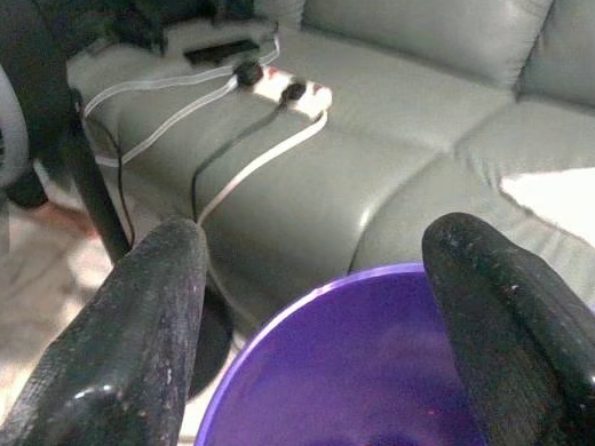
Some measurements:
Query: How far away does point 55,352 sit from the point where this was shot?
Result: 6.1 cm
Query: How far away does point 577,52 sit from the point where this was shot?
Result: 80.5 cm
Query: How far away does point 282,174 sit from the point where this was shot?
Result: 68.2 cm
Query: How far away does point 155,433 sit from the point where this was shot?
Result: 6.7 cm
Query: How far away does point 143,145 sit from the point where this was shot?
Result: 79.2 cm
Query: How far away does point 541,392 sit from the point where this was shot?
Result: 6.4 cm
